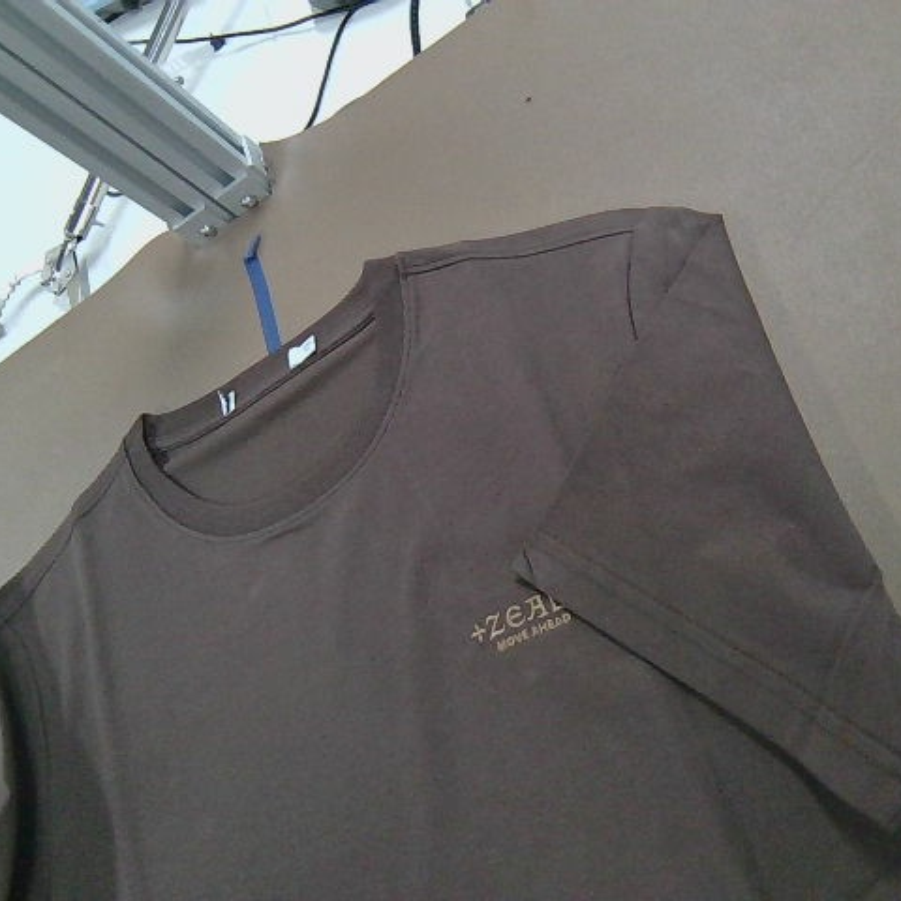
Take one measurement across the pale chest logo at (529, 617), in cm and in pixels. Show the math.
Real size ≈ 4.0 cm
Edge pixels: (479, 641), (561, 604)
Size in the image = √((561 − 479)² + (641 − 604)²) = 90 px
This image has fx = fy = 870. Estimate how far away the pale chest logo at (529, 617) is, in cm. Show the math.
Depth = focal length × real size / size in the image = 870 × 4.0 / 90 = 38.7 cm
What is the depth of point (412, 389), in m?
0.436
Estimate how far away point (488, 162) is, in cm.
45.6
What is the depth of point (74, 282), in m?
0.753
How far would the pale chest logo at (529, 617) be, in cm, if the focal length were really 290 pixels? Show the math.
Depth = focal length × real size / size in the image = 290 × 4.0 / 90 = 12.9 cm
